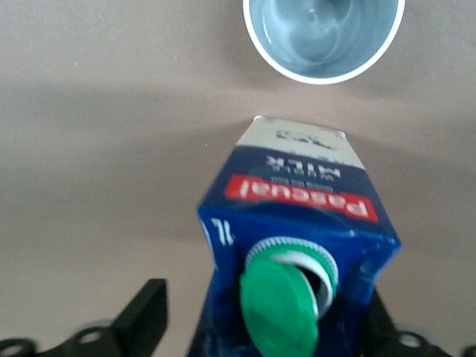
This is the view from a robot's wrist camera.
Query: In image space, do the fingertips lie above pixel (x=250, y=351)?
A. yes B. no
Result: A
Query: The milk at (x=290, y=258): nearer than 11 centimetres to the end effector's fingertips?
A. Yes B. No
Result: A
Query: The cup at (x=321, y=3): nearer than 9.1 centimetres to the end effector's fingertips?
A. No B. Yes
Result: A
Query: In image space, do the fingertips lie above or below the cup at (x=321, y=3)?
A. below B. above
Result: A
